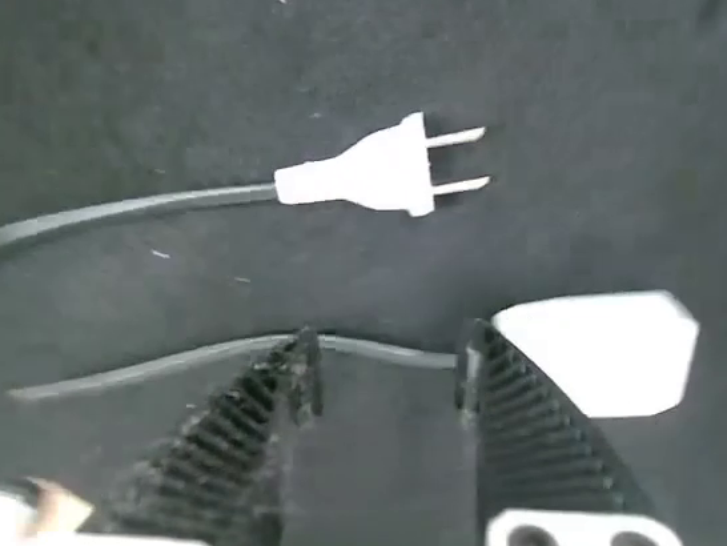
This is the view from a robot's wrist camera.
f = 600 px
What depth does the camera see the spot at 690,80 at? That's 15.2 cm.
I need to know: is the spot at 634,23 over 30 cm from the camera? (Y/N) N
From the camera, how far is the spot at 675,269? Somewhere near 17.3 cm.
Along the viewing direction, how far away is the spot at 428,72? The depth is 15.0 cm.
Distance of the spot at 136,127 from the lens? It's about 15.5 cm away.
Compute the depth of the spot at 405,236 in camera coordinates. The depth is 16.8 cm.
How far away does the spot at 93,77 sit from the point where this was shot? The camera is 15.0 cm from the spot at 93,77.
